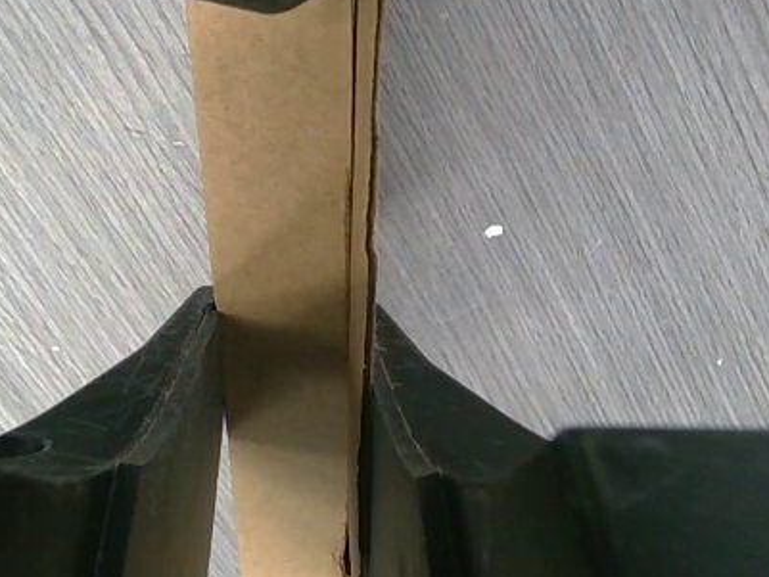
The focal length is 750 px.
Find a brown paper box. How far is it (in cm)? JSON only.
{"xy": [284, 81], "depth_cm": 10.7}
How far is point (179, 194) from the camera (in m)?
0.212
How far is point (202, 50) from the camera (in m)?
0.107
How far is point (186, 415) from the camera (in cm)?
9.2
